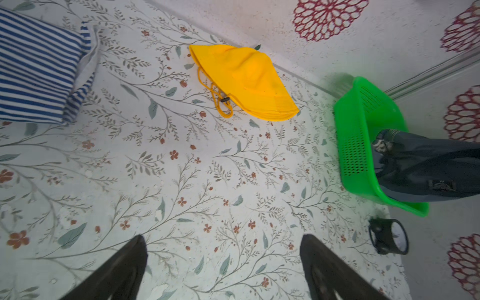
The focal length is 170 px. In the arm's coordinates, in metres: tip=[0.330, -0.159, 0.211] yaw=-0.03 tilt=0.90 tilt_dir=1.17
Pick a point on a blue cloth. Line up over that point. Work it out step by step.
Blue cloth: pixel (49, 56)
Where the gripper would land: (171, 226)
Error right in the picture ~ -0.198 m
Error up in the picture ~ 0.219 m
Picture right, in the arm's axes = (cos(yaw), sin(yaw)) = (cos(-0.03), sin(-0.03)) = (1.000, -0.030)
Picture up, in the arm's axes = (-sin(yaw), cos(yaw)) = (0.030, 1.000)
Move = error right * picture right + error up * picture up = -0.198 * (1.000, -0.030) + 0.219 * (0.030, 1.000) = (-0.191, 0.225) m
New position = tip + move = (0.330, -0.159) + (-0.191, 0.225) = (0.139, 0.066) m
Length of the move = sqrt((-0.191)**2 + 0.225**2) = 0.295 m
Lined up to begin with (within 0.02 m)? 0.295 >= 0.02, so no
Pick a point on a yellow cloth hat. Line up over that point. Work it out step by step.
Yellow cloth hat: pixel (239, 70)
Where the gripper would land: (171, 226)
Error right in the picture ~ 0.119 m
Error up in the picture ~ 0.320 m
Picture right, in the arm's axes = (cos(yaw), sin(yaw)) = (cos(-0.03), sin(-0.03)) = (1.000, -0.030)
Picture up, in the arm's axes = (-sin(yaw), cos(yaw)) = (0.030, 1.000)
Move = error right * picture right + error up * picture up = 0.119 * (1.000, -0.030) + 0.320 * (0.030, 1.000) = (0.129, 0.316) m
New position = tip + move = (0.330, -0.159) + (0.129, 0.316) = (0.459, 0.157) m
Length of the move = sqrt(0.129**2 + 0.316**2) = 0.341 m
Lined up to begin with (within 0.02 m)? 0.341 >= 0.02, so no
